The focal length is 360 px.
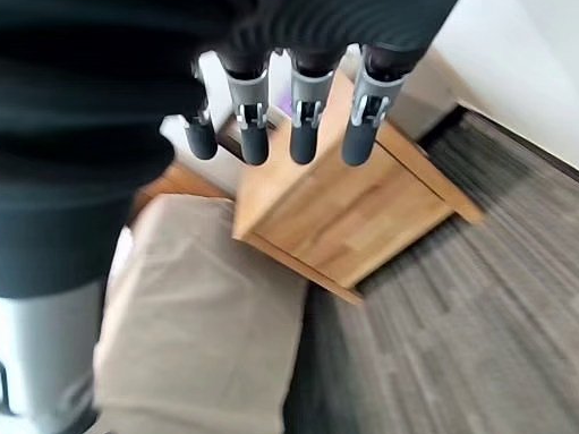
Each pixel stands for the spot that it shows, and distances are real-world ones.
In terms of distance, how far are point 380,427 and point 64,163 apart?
81.7cm

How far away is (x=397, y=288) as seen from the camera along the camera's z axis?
867 mm

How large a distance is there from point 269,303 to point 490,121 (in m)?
0.691

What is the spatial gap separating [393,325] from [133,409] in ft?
1.838

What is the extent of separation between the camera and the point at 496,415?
0.597 m

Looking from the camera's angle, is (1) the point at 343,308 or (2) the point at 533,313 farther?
(1) the point at 343,308

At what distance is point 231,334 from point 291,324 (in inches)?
7.06

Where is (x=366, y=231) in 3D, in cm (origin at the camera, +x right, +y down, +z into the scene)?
(16.6, 3.2, 79.5)

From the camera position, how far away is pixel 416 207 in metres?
0.767

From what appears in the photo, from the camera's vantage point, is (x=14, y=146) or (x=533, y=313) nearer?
(x=14, y=146)

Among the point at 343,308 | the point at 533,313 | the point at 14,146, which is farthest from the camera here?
the point at 343,308

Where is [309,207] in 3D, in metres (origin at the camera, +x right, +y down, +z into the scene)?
(0.041, -0.019, 0.743)

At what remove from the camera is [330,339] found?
937 millimetres

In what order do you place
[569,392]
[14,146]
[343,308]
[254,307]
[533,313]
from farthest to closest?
1. [343,308]
2. [254,307]
3. [533,313]
4. [569,392]
5. [14,146]

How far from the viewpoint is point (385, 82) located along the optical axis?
129mm

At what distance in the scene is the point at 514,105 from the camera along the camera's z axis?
651 mm

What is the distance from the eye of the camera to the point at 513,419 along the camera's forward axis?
57.8 centimetres

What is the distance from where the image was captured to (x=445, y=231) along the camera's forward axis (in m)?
0.848

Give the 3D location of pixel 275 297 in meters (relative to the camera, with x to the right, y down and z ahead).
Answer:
(-0.034, 0.195, 0.864)

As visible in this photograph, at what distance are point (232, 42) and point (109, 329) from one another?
625 mm

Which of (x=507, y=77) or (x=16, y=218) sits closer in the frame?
(x=16, y=218)

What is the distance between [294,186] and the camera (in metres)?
0.709

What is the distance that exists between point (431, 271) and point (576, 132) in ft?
1.247
